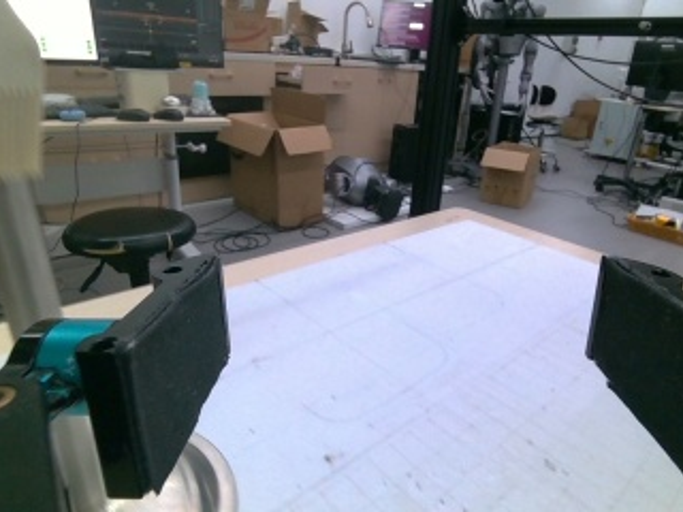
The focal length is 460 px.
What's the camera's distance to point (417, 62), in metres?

3.46

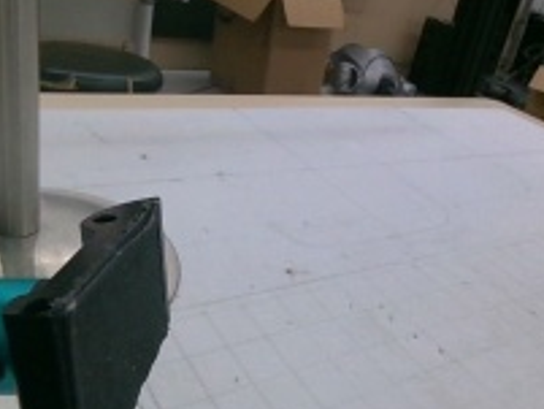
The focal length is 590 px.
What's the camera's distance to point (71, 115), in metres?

0.47

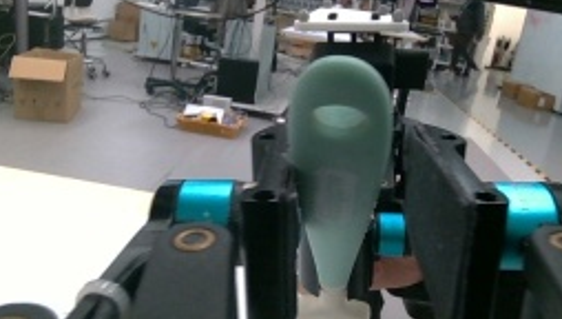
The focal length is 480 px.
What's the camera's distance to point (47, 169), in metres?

2.16

